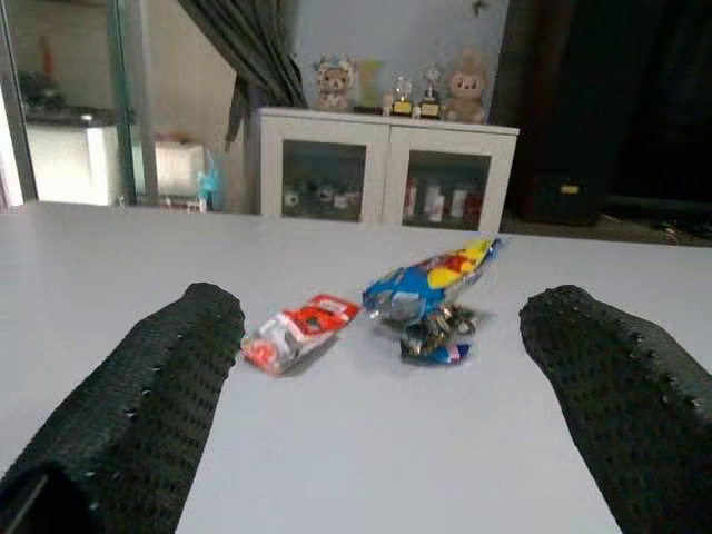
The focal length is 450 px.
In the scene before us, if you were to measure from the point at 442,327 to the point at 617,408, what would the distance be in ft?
1.118

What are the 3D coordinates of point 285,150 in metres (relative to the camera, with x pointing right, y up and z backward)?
(-0.179, 0.287, -1.153)

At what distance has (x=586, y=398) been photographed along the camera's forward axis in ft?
0.278

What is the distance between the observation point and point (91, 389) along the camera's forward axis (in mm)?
64

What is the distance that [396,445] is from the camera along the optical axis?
0.298 meters

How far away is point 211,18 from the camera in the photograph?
4.086 feet

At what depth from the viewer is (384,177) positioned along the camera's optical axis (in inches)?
46.87

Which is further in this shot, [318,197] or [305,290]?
[318,197]

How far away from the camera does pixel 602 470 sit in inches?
3.14

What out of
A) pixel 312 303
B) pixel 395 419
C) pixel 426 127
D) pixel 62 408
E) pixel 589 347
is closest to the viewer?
pixel 62 408

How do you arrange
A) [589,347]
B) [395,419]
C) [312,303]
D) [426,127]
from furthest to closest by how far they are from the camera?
[426,127]
[312,303]
[395,419]
[589,347]

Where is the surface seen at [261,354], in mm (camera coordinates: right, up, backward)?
(-77, -76, -372)

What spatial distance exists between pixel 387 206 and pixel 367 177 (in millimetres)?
96

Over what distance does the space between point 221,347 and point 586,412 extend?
0.237ft

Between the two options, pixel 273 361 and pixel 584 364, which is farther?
pixel 273 361

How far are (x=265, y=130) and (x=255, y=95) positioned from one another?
0.308 meters

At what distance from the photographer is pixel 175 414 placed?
0.071 m

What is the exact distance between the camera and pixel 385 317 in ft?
1.505

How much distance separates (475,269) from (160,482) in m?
0.368

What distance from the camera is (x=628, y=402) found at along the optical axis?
7.3 centimetres

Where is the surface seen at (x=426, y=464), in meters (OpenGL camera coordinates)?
(0.045, -0.128, -0.284)

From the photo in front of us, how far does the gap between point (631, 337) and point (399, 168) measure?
1.141 meters

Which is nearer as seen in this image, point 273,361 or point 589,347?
point 589,347
